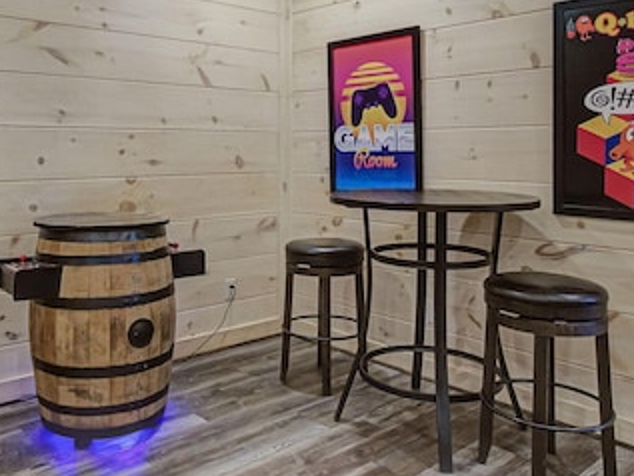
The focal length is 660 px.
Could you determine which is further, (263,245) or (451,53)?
(263,245)

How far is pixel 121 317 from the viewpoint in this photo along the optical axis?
7.58ft

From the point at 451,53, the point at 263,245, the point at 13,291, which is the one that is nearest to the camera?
the point at 13,291

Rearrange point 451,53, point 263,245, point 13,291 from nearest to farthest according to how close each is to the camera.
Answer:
1. point 13,291
2. point 451,53
3. point 263,245

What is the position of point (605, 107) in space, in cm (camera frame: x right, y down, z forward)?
(109, -51, 263)

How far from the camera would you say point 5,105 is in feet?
8.95

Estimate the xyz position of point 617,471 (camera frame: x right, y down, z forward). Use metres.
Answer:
(1.01, 0.79, 2.40)

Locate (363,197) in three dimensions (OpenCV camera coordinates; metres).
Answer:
(0.17, -0.16, 2.60)

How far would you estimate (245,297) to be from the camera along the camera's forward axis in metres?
3.80

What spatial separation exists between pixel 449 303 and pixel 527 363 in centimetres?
45

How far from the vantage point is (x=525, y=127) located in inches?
114

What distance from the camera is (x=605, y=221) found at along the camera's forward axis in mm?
2697

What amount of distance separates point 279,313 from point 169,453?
1629 mm

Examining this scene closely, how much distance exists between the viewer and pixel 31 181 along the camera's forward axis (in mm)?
2842

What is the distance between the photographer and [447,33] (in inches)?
123

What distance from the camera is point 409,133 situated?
332 centimetres

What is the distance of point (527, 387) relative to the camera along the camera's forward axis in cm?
306

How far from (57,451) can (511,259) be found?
206 cm

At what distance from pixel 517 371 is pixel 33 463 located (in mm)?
2059

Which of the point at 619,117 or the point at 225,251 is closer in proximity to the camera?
the point at 619,117

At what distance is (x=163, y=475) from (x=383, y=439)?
0.87 m

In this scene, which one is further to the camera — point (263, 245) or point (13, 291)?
point (263, 245)

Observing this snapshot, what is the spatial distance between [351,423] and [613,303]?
1.14 m
